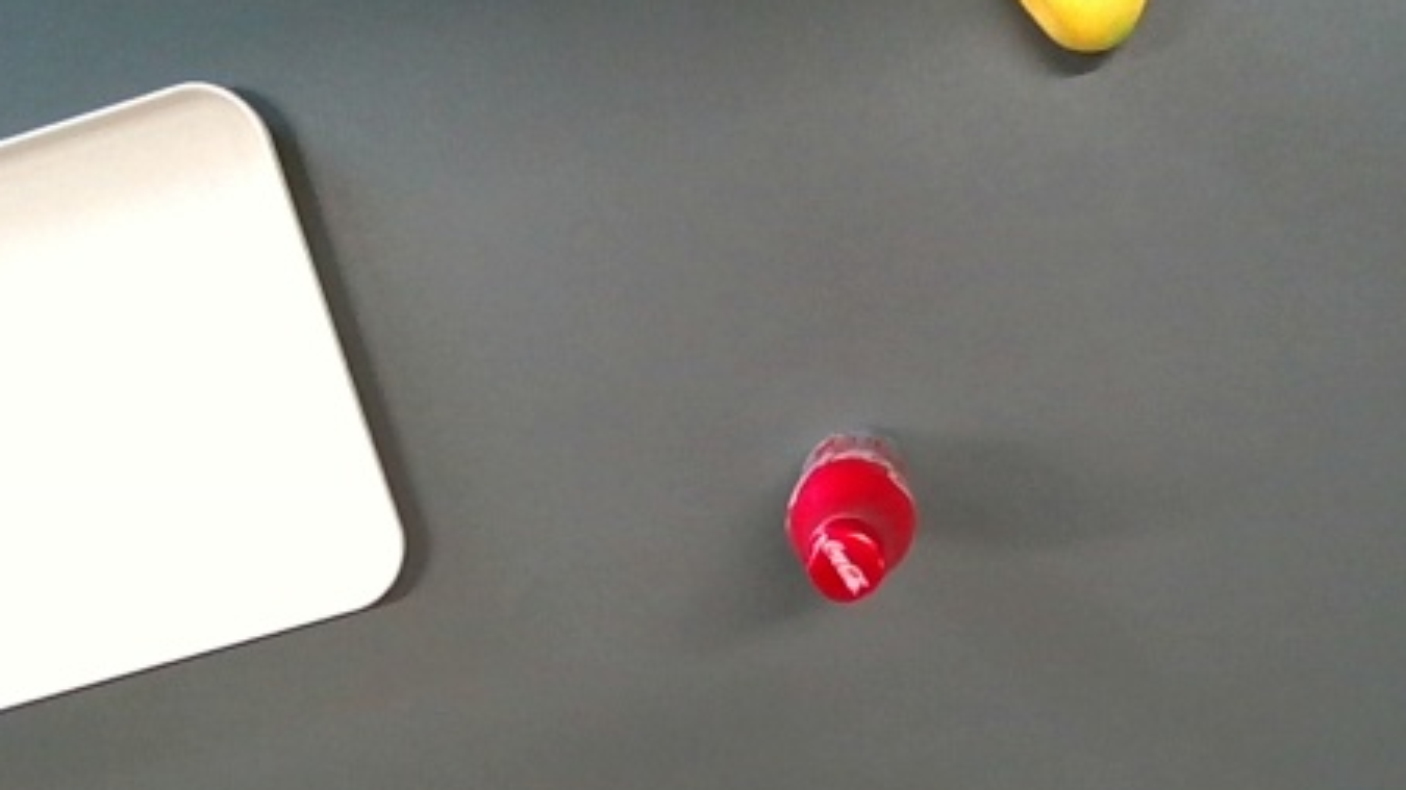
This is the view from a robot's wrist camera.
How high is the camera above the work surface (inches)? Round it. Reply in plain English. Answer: The camera is at 23 in.
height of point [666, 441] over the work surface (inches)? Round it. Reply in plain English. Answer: Its height is 0 in.
